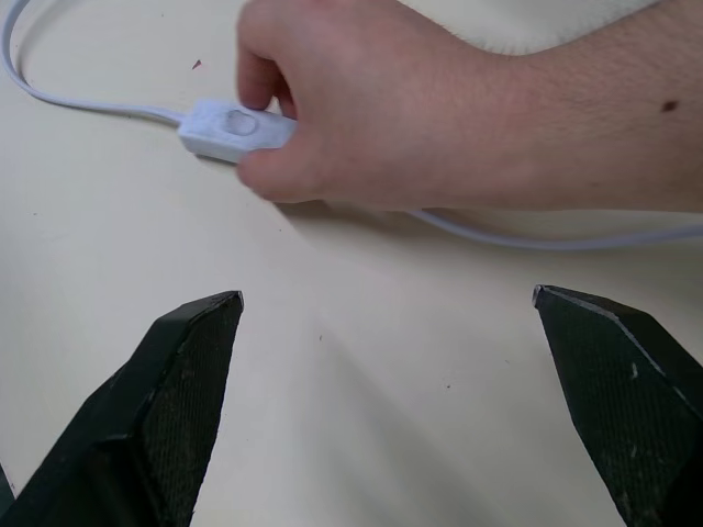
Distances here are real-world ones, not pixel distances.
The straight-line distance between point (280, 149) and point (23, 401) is 0.145 m.
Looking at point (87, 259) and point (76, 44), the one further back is point (76, 44).
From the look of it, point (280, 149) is 0.158 m from the camera.
